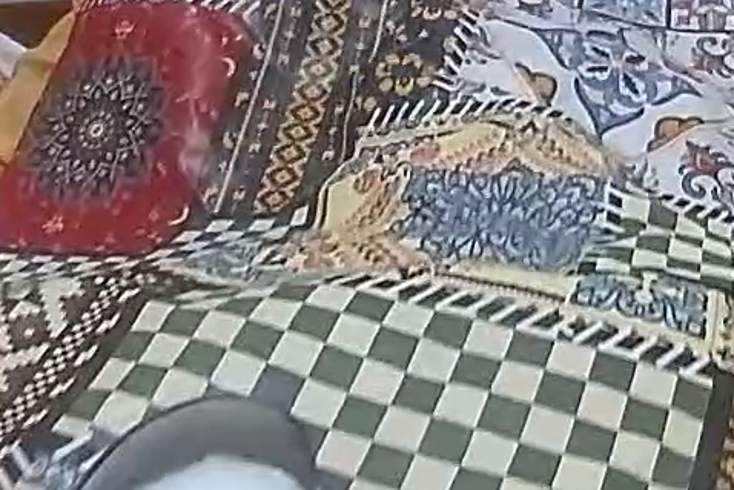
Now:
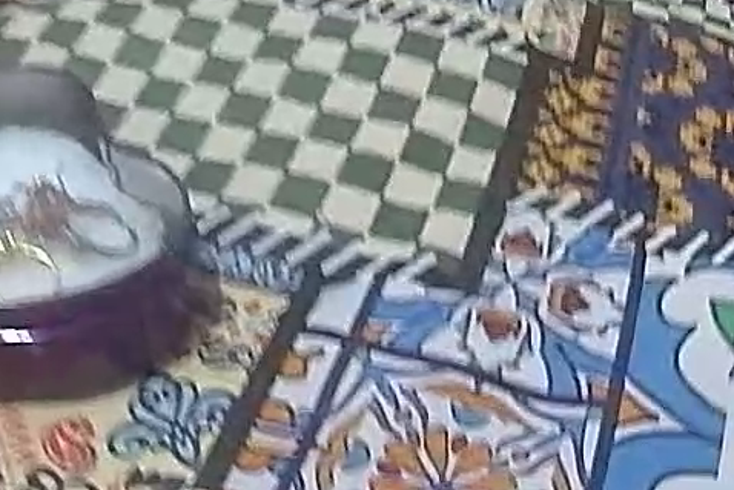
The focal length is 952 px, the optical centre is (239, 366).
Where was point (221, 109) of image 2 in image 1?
[423, 439]
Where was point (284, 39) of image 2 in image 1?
[481, 360]
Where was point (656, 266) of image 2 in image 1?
out of view
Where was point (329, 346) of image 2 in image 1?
out of view
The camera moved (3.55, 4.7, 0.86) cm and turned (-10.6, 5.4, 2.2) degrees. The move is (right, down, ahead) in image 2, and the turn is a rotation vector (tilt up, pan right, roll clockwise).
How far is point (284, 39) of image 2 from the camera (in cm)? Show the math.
Match in image 1: (481, 360)
Lens distortion: too large to triangulate
Estimated depth ≈ 30.8 cm
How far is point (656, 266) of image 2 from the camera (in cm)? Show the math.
Match in image 1: out of view, so can't triangulate
Estimated depth ≈ 24.8 cm
